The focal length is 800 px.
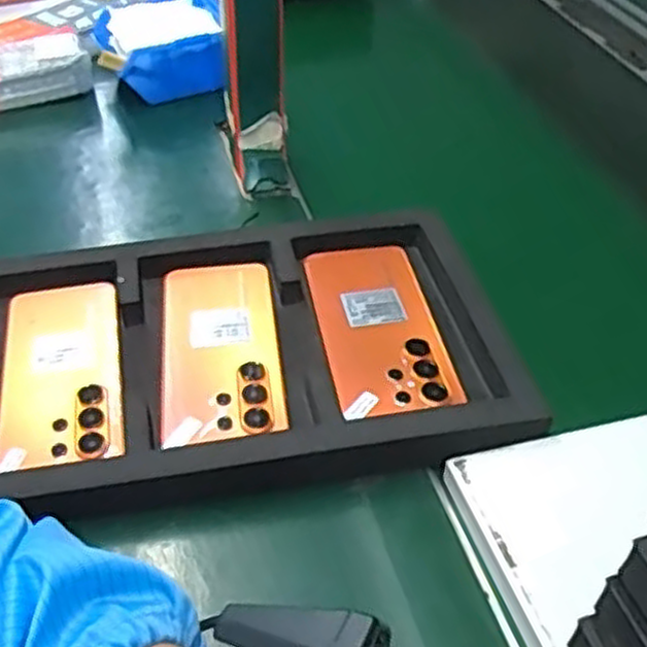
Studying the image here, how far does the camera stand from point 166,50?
78.7 cm

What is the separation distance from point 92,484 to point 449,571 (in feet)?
0.662

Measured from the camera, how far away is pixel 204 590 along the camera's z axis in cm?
42.7

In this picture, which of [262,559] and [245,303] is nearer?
[262,559]

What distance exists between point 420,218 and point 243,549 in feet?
0.948

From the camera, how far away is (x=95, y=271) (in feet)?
1.895

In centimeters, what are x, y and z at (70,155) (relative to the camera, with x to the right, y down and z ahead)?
(-24.6, -16.3, 75.7)

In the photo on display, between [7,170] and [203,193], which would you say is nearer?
[203,193]

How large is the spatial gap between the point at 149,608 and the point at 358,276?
0.309 m

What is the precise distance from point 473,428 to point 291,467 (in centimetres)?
10.8

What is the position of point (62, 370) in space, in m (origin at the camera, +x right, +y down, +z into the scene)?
(-0.173, 0.031, 0.517)

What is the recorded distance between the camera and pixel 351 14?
1.073m

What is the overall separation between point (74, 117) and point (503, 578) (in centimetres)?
62.9

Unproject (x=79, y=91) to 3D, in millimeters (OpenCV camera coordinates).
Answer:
(-258, -245, 827)

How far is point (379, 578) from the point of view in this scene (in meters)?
0.433

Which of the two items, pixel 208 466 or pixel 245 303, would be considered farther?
pixel 245 303

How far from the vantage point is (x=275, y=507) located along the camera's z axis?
0.468 meters

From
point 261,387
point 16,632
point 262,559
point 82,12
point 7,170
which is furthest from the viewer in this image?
point 82,12

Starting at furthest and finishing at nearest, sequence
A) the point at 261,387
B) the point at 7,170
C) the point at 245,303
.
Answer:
the point at 7,170 → the point at 245,303 → the point at 261,387

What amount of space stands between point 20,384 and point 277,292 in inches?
7.52

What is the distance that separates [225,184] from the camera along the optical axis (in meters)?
0.705

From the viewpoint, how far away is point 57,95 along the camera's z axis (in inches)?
32.37

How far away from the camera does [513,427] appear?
0.480 m
